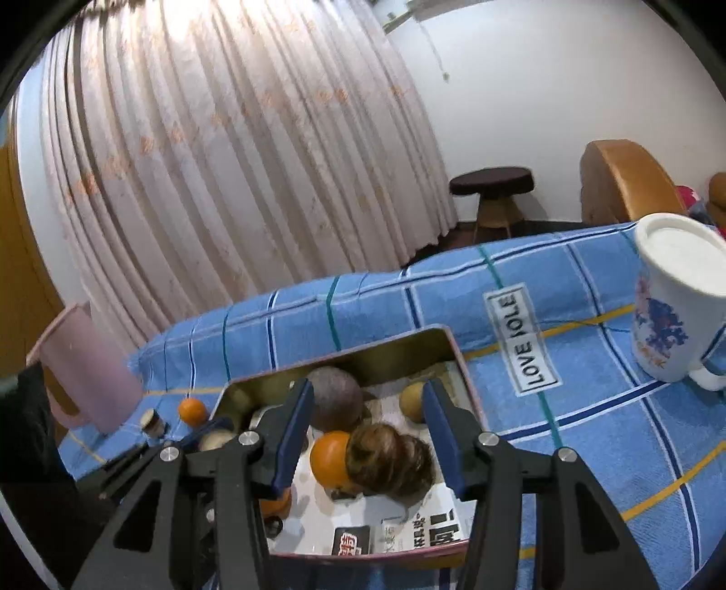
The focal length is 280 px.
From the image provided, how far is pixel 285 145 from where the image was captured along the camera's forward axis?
107.6 centimetres

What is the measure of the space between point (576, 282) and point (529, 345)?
0.227 feet

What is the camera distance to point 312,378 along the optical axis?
0.190 m

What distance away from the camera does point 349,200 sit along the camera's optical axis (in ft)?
4.700

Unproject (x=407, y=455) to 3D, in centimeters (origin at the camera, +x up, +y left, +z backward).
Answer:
(-7.7, -2.2, -13.5)

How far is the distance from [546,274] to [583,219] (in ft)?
6.275

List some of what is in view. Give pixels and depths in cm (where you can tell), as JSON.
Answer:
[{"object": "glazed mug", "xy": [672, 313]}, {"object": "glossy metal tin", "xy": [458, 359], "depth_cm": 16.3}]

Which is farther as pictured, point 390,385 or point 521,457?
point 390,385

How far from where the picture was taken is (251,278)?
45.48 inches

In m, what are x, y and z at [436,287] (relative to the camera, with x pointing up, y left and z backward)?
(0.021, -0.060, -0.231)

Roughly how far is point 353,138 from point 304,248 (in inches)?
29.36

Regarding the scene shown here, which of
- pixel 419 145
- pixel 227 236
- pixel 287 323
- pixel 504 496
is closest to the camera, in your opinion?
pixel 504 496

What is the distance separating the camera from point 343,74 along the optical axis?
4.179 feet

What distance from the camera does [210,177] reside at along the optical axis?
3.129ft

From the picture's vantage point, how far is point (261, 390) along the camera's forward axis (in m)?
0.234

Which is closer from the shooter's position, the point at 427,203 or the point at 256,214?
the point at 256,214

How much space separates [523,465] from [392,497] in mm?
109

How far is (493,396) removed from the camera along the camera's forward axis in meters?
0.181
